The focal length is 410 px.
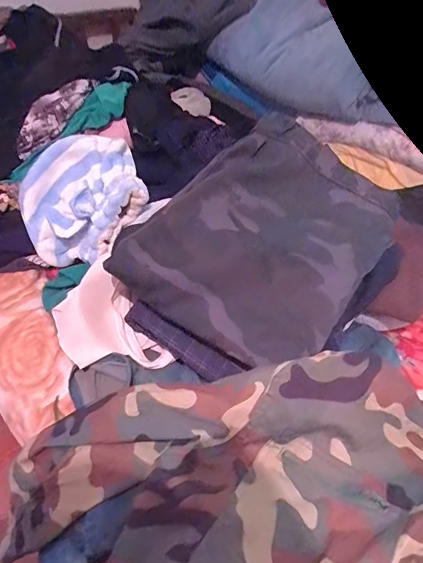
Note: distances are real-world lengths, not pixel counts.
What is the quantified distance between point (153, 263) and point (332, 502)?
0.31 meters

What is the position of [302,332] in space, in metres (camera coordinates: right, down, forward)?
(0.108, 0.061, 0.498)

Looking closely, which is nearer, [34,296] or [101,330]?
[101,330]

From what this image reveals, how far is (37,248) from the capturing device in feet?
2.23

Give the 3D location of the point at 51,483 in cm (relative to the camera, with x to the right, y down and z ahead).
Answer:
(-17.9, 22.5, 46.5)

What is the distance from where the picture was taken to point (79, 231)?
0.67 metres

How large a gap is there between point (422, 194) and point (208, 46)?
0.67 m

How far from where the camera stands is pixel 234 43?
103.5cm

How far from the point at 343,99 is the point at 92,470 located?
2.950 feet

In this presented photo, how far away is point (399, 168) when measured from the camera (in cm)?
94.1

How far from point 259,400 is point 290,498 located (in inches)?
3.73

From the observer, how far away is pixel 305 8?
3.541 ft

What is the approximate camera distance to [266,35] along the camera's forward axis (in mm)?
1008

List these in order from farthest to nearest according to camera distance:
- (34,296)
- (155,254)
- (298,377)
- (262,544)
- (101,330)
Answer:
1. (34,296)
2. (101,330)
3. (155,254)
4. (298,377)
5. (262,544)

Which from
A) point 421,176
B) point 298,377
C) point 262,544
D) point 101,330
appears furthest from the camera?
point 421,176

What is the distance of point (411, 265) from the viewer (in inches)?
24.37

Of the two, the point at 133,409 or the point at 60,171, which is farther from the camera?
the point at 60,171

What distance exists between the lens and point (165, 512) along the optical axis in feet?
1.27

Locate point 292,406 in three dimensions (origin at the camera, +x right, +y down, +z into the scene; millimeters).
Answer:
(84, 130, 437)

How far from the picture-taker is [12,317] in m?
0.63

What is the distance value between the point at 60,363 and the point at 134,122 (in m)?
0.47

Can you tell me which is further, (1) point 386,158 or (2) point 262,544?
(1) point 386,158

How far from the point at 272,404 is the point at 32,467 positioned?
0.29m
